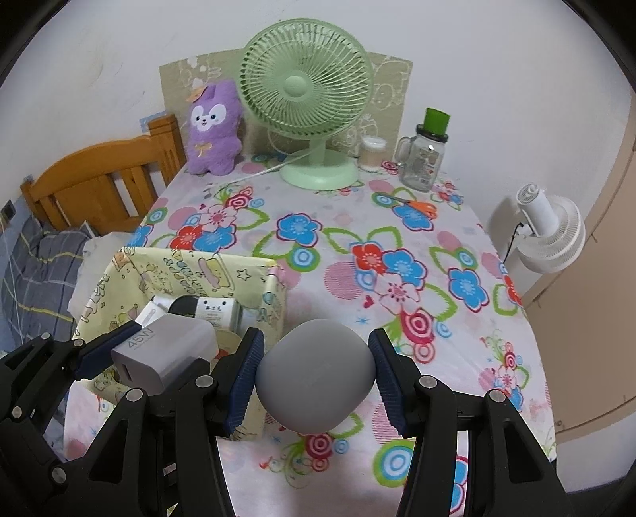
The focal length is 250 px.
> what depth is point (121, 287) at
In centimetres, please.
21.6 cm from the camera.
> Roughly how far is point (260, 105) from point (193, 140) in the actual scene, in centimetres?
Straight line: 21.2 cm.
> How much distance separates the camera from point (390, 256), in centimetres?
Maybe 36.2 cm.
> How far back from the lens is point (193, 140), in centimetres?
About 43.2 cm.
> How far would I have to move to get from point (190, 341) to point (212, 357) in a straight line, in centimetres?
It's about 2.6 cm.
> Which is at a greater distance from the camera, point (505, 159) or point (190, 341)?
Point (505, 159) is deeper.
> Find the distance between point (260, 105) and the camera. In centimetres, please.
32.0 cm.
> Distance between point (390, 256) and point (505, 159) please
In centimetres, please.
Just about 58.9 cm.
